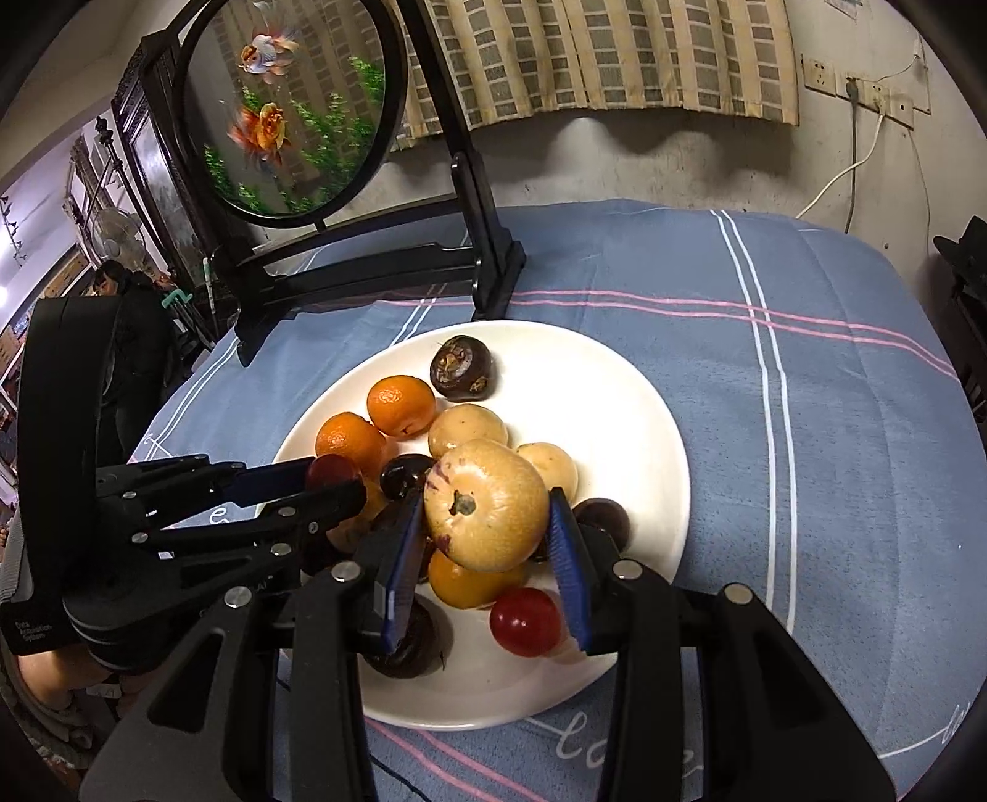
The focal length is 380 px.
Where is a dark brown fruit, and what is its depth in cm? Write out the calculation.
Pixel: (461, 371)
Edge pixels: (430, 368), (493, 368)
Span in pixels = 493 - 430 = 63 px
True span: about 4.4 cm
Distance from the camera = focal length * true span / span in pixels = 380 * 4.4 / 63 = 26.5 cm
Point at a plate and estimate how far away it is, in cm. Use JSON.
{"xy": [563, 391], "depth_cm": 23.4}
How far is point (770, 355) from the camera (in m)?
0.202
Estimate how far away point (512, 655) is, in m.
0.146
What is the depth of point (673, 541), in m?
0.140
